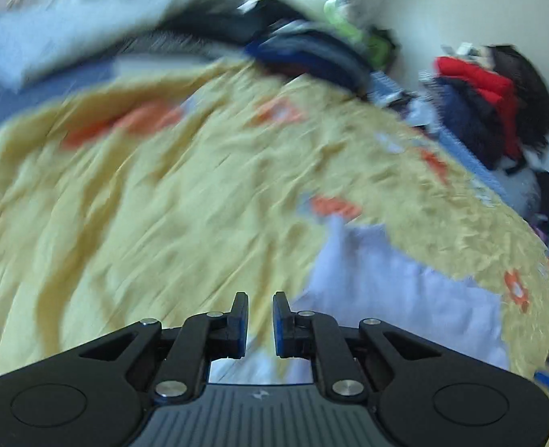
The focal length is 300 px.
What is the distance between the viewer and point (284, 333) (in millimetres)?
99

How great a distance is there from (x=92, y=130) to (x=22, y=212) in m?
0.143

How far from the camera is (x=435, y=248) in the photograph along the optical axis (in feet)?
1.281

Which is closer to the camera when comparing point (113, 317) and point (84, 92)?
point (113, 317)

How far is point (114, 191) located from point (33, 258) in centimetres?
10.9

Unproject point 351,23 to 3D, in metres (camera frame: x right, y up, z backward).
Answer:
(0.540, 1.363, -1.694)

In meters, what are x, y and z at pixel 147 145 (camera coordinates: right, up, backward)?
(-0.145, 0.091, -0.320)

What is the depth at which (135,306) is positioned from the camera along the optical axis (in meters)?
0.198

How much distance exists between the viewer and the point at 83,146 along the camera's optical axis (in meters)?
0.287

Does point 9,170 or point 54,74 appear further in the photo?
point 54,74

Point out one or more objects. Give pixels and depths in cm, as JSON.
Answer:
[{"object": "small pale lavender garment", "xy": [405, 302], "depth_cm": 29.5}, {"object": "grey-white garment", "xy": [63, 40], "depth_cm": 41.6}]

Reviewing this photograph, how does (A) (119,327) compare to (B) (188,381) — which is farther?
(A) (119,327)

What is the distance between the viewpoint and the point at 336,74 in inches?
23.83

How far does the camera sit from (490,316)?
32.9 centimetres

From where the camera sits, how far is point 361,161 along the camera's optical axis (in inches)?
17.98

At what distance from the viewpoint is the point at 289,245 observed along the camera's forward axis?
0.296 meters

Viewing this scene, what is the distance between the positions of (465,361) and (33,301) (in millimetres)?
245

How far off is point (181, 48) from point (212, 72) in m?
0.195
